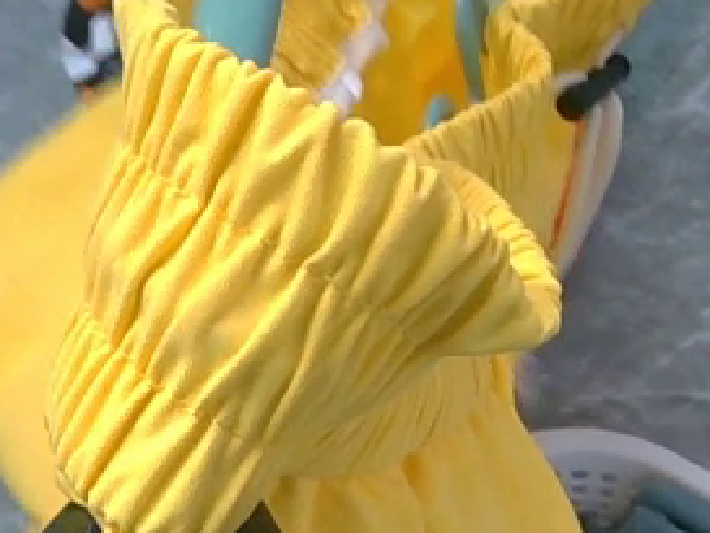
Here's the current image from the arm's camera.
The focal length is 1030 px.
What's farther from the viewpoint: the surface at (685, 136) or the surface at (131, 271)?
surface at (685, 136)
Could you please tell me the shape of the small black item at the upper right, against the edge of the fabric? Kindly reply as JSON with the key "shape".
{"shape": "roughly cylindrical, with rounded ends"}
Which is the more faraway one, the surface at (84, 523) or the surface at (643, 305)?
surface at (643, 305)
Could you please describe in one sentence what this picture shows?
The picture shows a close-up of a yellow cloth item with gathered, elasticated bands, with light teal pieces behind its top edge, a grey surface in the background and part of a white basket at the lower right.
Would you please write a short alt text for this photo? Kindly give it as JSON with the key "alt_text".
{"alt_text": "Close-up of gathered yellow fabric with elasticated bands, above a grey surface with part of a white basket at the lower right."}
ok so the surface at (305, 180) and the surface at (669, 154), which one is further away from the camera in this shot
surface at (669, 154)
